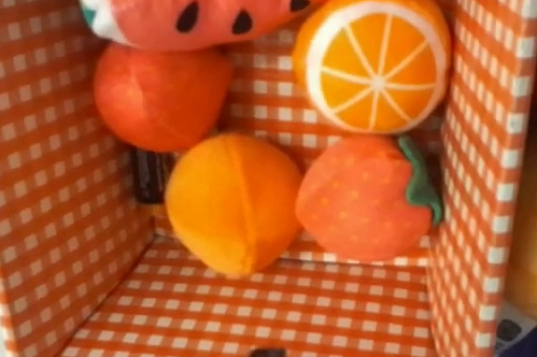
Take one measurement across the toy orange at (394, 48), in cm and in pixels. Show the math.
Actual size ≈ 5.5 cm
Edges: (312, 102), (443, 17)
Apparent size = sqrt((443 - 312)^2 + (102 - 17)^2) = 156 px
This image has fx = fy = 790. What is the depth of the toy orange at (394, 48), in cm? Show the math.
Distance from the camera = focal length * actual size / apparent size = 790 * 5.5 / 156 = 27.9 cm
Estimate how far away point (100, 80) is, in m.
0.294
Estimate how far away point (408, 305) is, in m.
0.338
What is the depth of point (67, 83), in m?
0.299
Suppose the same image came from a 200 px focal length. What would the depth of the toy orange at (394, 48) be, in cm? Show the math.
Distance from the camera = focal length * actual size / apparent size = 200 * 5.5 / 156 = 7.1 cm
